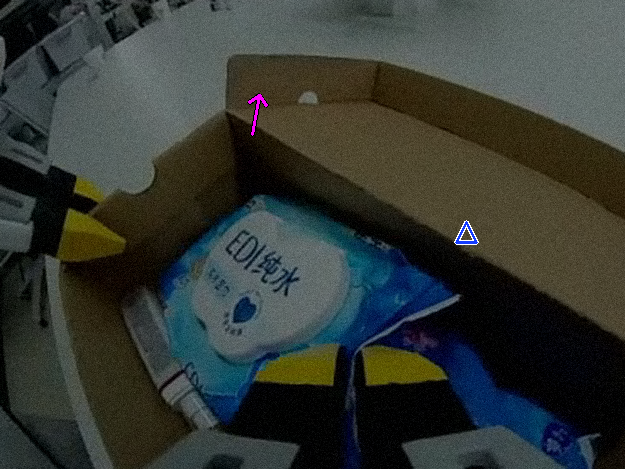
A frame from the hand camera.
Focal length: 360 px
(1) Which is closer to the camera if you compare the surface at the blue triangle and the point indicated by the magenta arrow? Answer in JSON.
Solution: {"value": "surface at the blue triangle"}
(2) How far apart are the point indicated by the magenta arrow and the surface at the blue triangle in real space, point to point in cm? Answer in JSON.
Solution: {"value_cm": 18.1}
